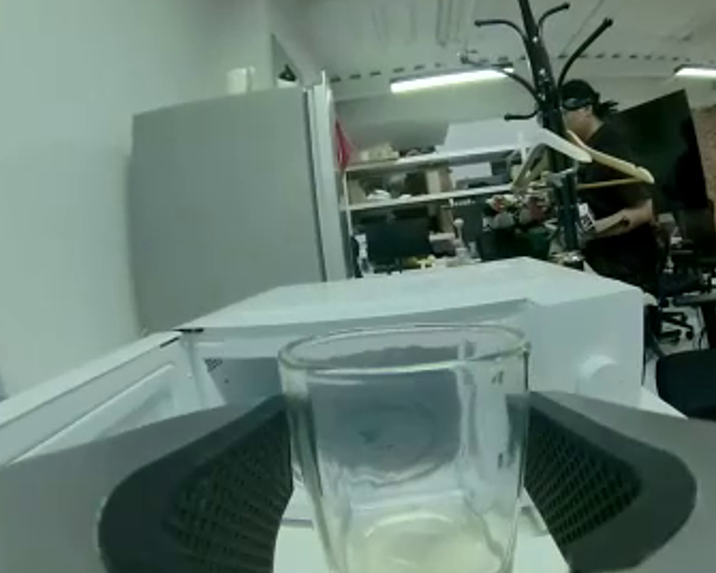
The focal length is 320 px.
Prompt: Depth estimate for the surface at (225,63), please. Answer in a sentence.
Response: Its depth is about 126 centimeters.

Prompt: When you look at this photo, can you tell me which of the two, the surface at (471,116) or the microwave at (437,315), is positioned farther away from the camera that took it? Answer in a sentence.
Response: The surface at (471,116) is further.

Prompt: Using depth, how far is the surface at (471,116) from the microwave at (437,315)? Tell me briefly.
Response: Estimated: 383 centimeters.

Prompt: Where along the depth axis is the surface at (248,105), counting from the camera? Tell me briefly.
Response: 71 centimeters or so.

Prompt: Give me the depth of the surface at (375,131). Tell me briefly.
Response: Depth: 346 centimeters.

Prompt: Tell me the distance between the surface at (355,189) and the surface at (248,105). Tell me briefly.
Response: About 271 centimeters apart.

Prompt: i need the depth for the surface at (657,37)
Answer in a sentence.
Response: That's 191 centimeters.

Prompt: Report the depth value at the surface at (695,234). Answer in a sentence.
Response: Its depth is about 210 centimeters.

